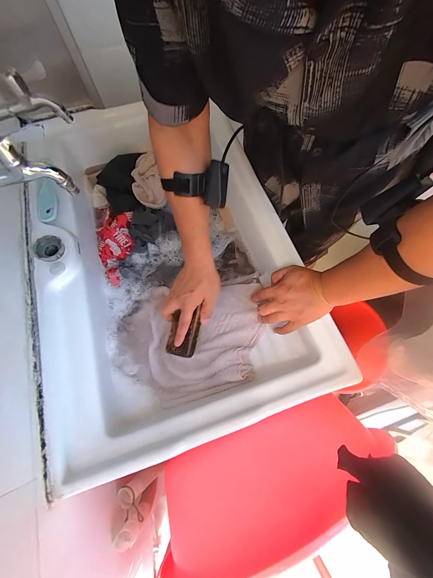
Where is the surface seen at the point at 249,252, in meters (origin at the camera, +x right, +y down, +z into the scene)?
(0.080, -0.090, 0.595)

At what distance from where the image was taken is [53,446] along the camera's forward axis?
0.36 meters

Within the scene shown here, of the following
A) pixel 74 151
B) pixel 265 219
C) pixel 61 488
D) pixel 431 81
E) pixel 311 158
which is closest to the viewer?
pixel 431 81

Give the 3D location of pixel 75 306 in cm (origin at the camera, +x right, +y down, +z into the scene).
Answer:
(-27.0, 3.3, 46.6)

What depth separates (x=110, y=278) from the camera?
1.864 feet

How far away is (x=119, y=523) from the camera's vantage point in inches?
19.09

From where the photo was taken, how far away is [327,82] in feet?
0.72

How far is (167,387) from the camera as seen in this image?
483 millimetres

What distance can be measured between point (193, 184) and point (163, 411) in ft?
1.34

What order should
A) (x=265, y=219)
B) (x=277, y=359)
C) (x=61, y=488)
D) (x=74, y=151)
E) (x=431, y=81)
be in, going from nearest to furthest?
(x=431, y=81) → (x=61, y=488) → (x=277, y=359) → (x=265, y=219) → (x=74, y=151)

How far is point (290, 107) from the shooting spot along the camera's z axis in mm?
276

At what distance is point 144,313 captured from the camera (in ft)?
1.80

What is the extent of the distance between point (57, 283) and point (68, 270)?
3.1 cm

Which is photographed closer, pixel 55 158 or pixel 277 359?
pixel 277 359

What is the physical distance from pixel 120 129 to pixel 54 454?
80.5 cm

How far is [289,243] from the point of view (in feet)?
1.67

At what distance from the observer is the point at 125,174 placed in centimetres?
67.0

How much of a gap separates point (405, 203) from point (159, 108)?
329mm

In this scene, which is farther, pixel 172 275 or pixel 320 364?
pixel 172 275

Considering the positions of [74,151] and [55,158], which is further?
[74,151]

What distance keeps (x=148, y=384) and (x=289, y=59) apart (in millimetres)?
513

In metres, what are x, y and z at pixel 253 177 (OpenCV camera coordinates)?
(0.086, -0.256, 0.559)

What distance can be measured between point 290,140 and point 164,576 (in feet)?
2.70
